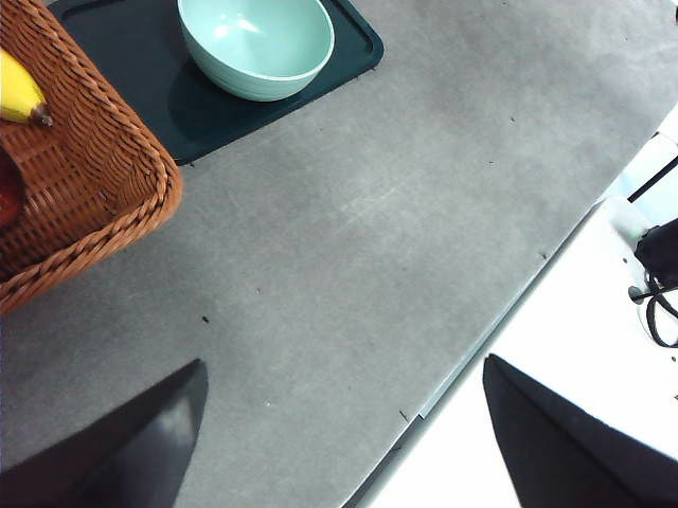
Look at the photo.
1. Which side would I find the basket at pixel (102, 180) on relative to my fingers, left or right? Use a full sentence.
Relative to my fingers, the basket at pixel (102, 180) is on my left.
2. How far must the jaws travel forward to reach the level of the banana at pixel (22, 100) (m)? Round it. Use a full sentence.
Counting only the direction the gripper points, the banana at pixel (22, 100) is ahead of the jaw tips by 0.20 metres.
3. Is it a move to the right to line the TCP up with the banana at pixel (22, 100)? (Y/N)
N
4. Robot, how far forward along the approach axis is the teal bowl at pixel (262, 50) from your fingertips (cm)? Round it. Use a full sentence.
Moving straight along its axis, the tool tip reaches the level of the teal bowl at pixel (262, 50) after 37 centimetres.
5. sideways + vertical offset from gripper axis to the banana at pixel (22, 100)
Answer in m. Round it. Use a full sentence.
In the gripper's frame, pointing the fingers straight at the banana at pixel (22, 100) calls for a shift of 0.20 metres left and 0.06 metres up.
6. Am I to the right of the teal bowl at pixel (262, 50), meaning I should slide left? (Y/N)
Y
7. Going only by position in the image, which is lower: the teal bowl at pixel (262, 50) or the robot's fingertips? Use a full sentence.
In the image, the robot's fingertips appear lower than the teal bowl at pixel (262, 50).
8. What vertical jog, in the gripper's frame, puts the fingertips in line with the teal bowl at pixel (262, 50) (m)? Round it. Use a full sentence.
The gripper's vertical error to the teal bowl at pixel (262, 50), expressed in its own frame, is 0.09 metres up.
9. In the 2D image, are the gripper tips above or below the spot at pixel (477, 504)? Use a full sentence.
In the 2D image, the gripper tips are above the spot at pixel (477, 504).
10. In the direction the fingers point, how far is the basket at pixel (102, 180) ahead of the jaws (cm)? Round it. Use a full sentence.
The along-axis distance from the fingertips to the basket at pixel (102, 180) works out to 21 centimetres.
